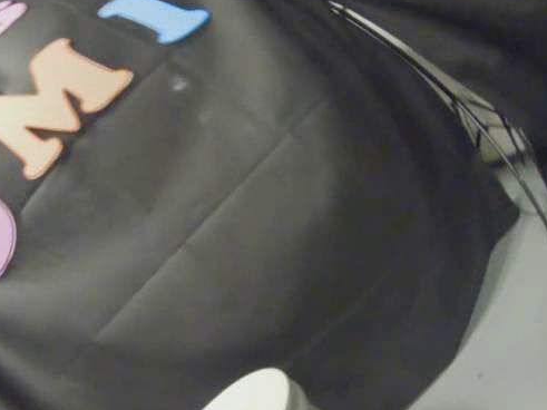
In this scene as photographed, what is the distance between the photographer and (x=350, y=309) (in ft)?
2.412

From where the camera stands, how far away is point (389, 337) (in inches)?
28.90

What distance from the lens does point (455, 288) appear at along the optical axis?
0.795 m

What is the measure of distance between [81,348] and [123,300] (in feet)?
0.551

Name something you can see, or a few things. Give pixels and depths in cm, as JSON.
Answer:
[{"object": "floor", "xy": [511, 345], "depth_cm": 57.0}, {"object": "booth wall", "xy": [199, 245], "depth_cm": 71.2}]

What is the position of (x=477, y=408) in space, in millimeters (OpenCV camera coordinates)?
(408, 398, 489)

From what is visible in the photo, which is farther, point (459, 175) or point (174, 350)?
point (459, 175)

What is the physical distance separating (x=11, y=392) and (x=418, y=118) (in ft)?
4.279

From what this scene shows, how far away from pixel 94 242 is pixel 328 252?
49.9cm

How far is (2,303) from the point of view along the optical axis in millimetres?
645

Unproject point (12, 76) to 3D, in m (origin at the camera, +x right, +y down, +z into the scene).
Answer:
(-0.695, -0.486, 0.756)

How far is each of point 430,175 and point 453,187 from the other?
0.090m

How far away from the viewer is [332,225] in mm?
738

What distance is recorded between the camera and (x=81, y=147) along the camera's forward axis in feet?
2.423

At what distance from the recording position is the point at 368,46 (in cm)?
90.2

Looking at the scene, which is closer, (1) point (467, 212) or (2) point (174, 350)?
(2) point (174, 350)

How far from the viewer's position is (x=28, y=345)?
2.069 feet

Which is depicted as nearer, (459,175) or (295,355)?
(295,355)
